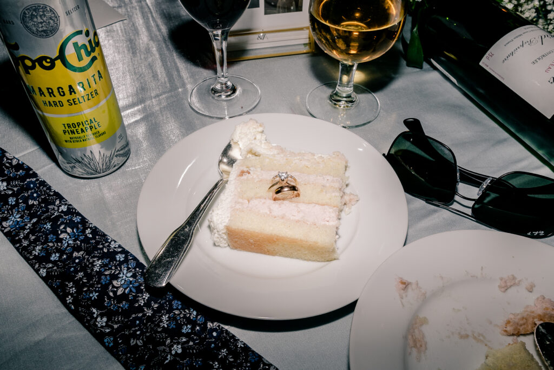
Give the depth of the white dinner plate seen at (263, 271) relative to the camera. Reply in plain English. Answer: It's 31.9 centimetres away.
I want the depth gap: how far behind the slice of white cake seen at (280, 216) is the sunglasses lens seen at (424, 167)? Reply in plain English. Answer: 6.1 centimetres behind.
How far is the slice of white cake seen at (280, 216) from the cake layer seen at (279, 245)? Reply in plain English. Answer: Estimated: 2.1 centimetres.
